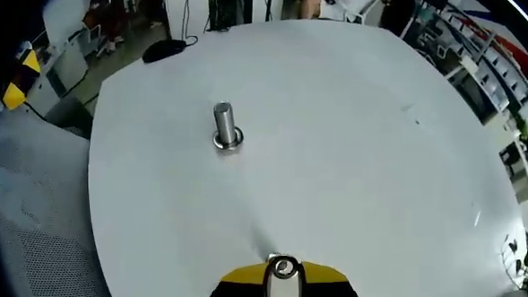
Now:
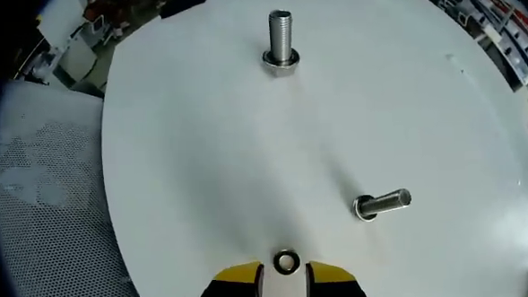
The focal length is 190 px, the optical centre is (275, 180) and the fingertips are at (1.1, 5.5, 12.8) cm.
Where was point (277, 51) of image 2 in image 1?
[223, 136]
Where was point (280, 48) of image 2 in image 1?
[225, 133]
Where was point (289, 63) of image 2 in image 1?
[234, 144]
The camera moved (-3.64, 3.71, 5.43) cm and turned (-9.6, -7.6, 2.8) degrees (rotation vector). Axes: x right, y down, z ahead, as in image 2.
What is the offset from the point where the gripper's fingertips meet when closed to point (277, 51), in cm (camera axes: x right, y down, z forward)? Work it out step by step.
In image 1: (223, 136)
Lens distortion: too large to triangulate
Estimated depth ≈ 14.6 cm
Right of the camera ≈ 0.2 cm
Down from the camera ≈ -11.9 cm
From the fingertips = (right, down, depth) - fingertips = (0.2, -11.9, 14.6) - (1.1, 5.5, 12.8) = (-0.9, -17.4, 1.8) cm
Between the fingers? no
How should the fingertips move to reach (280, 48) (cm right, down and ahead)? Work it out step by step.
In image 1: (225, 133)
Lens distortion: too large to triangulate
Estimated depth ≈ 14.2 cm
Right of the camera ≈ 0.5 cm
Down from the camera ≈ -12.0 cm
From the fingertips = (right, down, depth) - fingertips = (0.5, -12.0, 14.2) - (1.1, 5.5, 12.8) = (-0.6, -17.5, 1.4) cm
Between the fingers? no
